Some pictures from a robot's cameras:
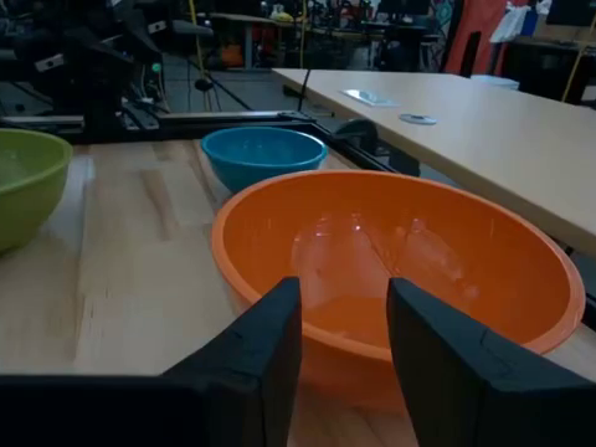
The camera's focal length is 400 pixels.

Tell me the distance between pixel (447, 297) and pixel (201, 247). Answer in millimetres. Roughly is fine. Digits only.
224
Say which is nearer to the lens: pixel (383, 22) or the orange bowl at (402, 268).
orange bowl at (402, 268)
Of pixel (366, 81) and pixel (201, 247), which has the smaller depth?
pixel (201, 247)
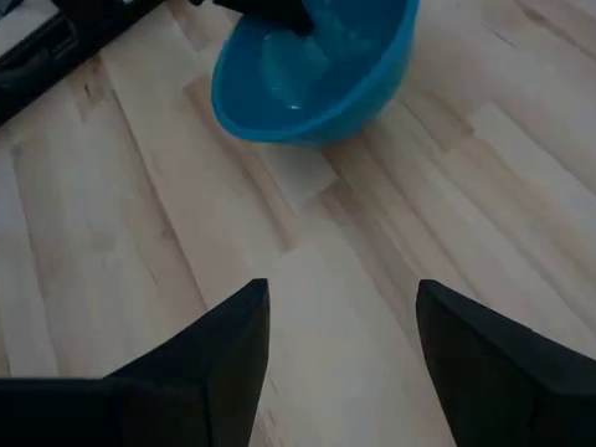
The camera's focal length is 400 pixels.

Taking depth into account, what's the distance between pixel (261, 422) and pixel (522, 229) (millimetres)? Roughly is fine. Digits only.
205
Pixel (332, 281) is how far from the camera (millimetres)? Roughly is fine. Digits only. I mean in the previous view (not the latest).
324
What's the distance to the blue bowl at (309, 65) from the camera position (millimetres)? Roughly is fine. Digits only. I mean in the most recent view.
311
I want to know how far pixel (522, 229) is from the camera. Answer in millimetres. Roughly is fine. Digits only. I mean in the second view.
245
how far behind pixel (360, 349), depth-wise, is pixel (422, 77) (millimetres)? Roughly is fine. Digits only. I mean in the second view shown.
50
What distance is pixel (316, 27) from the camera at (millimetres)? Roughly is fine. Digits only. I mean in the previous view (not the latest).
3620
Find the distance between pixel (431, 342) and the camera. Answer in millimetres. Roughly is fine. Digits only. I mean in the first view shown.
75
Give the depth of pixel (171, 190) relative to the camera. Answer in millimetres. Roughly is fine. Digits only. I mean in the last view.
346
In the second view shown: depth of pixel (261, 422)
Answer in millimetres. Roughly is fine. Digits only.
258
